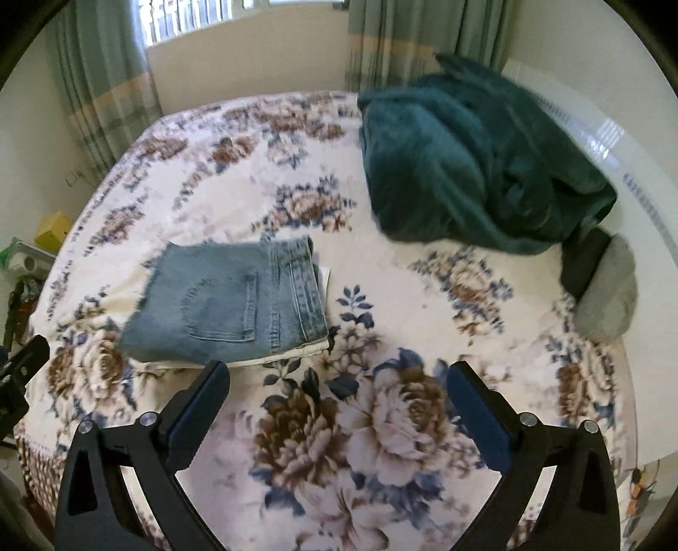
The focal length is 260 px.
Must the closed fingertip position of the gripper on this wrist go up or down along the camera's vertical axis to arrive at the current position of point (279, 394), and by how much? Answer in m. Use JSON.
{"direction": "down", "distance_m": 0.127}

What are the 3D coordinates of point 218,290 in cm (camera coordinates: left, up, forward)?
(19.2, -0.7, 39.1)

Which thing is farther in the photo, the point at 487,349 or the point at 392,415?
the point at 487,349

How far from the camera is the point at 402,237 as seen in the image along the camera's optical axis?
527mm

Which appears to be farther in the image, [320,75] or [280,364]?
[320,75]

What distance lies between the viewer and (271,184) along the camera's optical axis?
613 millimetres

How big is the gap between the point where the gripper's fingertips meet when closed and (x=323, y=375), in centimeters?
27.9

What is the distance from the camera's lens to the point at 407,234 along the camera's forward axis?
1.699ft

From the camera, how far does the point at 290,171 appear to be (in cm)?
64.3

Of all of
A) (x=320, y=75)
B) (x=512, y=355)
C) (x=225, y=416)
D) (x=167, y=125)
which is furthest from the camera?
(x=320, y=75)

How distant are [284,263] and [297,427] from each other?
255mm

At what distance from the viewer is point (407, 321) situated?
44.5cm

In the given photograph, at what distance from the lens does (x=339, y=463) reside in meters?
0.316

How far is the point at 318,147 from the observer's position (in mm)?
708

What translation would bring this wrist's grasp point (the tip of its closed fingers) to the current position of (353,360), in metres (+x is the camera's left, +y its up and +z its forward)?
(-0.026, -0.082, 0.276)

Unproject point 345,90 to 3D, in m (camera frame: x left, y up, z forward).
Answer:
(-0.050, 1.085, 1.140)

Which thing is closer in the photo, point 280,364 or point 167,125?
point 280,364

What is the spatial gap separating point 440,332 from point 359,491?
0.989ft

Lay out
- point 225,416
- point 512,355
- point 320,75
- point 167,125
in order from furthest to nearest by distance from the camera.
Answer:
1. point 320,75
2. point 167,125
3. point 512,355
4. point 225,416

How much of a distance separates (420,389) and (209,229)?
1.758 feet

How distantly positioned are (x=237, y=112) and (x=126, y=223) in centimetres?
69.2

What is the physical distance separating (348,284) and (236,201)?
13.66 inches

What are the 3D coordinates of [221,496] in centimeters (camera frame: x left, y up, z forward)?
(17.2, -31.2, 26.3)

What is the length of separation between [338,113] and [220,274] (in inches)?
31.53

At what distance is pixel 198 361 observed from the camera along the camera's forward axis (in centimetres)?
32.7

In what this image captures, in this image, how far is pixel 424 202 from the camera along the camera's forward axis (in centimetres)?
47.1

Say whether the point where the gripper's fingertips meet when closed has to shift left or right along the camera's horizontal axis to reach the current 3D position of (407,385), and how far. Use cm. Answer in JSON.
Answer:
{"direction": "right", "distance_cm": 11.3}
